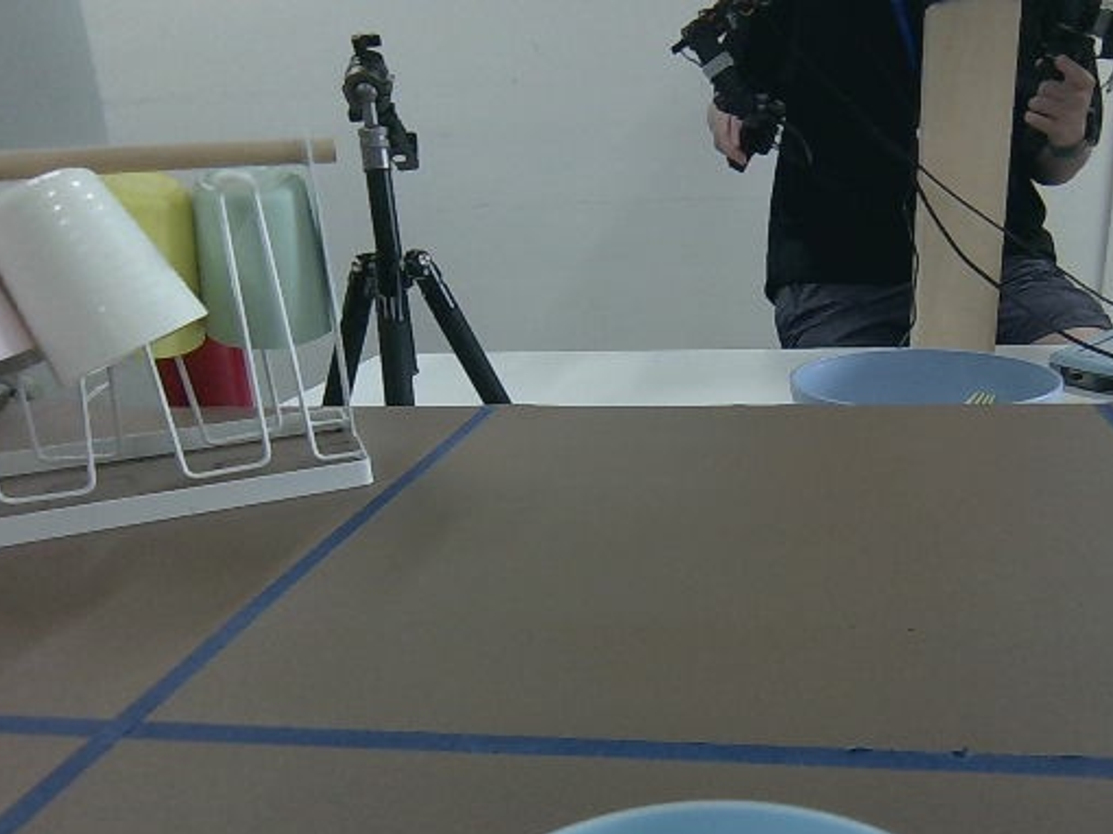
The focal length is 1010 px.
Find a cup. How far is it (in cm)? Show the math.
Position in the image: (92, 284)
Edges: (38, 176), (134, 350)
Span in pixels = sqrt((134 - 38)**2 + (350 - 176)**2) = 199 px
Real span ~ 8.6 cm
Depth = focal length * real span / span in pixels = 1010 * 8.6 / 199 = 43.6 cm
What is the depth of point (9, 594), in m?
0.427
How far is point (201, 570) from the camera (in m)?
0.445
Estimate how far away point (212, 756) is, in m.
0.310
